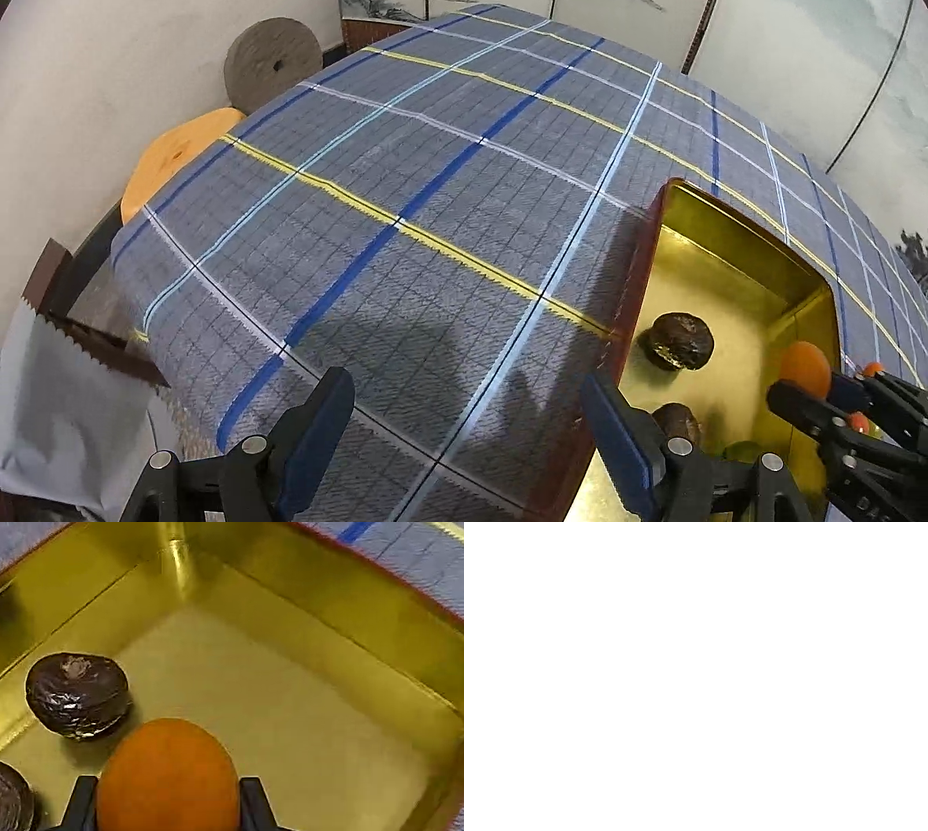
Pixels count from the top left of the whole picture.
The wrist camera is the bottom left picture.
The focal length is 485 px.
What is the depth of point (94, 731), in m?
0.18
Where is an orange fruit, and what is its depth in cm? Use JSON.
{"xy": [169, 799], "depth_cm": 9.8}
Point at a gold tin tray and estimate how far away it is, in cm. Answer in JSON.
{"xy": [447, 685], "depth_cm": 16.8}
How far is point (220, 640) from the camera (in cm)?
20.9
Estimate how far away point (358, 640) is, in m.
0.19
